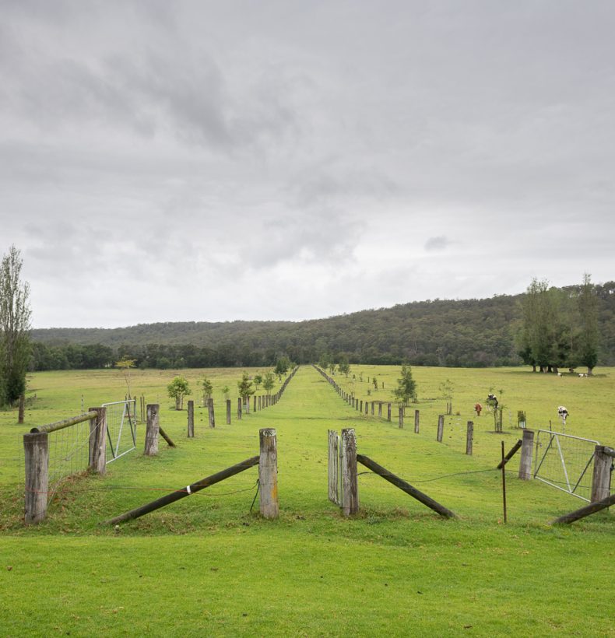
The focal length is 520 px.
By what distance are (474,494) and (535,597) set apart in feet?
20.8

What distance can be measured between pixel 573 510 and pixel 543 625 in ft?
21.4

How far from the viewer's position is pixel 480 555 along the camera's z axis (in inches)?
311

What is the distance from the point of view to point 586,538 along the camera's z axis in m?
9.02

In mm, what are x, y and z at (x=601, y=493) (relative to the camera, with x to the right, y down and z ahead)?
(6211, 3694, 11086)

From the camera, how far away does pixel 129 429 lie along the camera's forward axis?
1869 cm

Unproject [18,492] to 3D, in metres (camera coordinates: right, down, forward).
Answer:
(-5.37, 3.23, 9.73)

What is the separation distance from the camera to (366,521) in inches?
355

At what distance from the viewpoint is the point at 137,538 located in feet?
26.9

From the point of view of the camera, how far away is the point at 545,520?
9984 mm

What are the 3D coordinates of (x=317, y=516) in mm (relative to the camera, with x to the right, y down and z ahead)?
(171, 3460, 9195)

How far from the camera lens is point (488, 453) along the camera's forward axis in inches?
890

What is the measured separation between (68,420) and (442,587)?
778 centimetres

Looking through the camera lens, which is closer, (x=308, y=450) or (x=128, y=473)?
(x=128, y=473)

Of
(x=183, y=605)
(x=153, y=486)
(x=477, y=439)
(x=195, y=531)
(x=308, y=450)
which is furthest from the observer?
(x=477, y=439)

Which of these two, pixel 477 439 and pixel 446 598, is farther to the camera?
pixel 477 439

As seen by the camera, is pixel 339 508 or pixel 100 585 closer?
pixel 100 585

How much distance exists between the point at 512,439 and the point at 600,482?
57.7 feet

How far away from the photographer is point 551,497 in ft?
42.5

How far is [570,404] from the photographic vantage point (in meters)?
49.3

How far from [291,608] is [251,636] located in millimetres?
675

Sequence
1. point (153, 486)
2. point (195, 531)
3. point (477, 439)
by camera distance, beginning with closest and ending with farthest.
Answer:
point (195, 531) < point (153, 486) < point (477, 439)

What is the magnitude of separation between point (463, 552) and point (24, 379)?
4559 cm
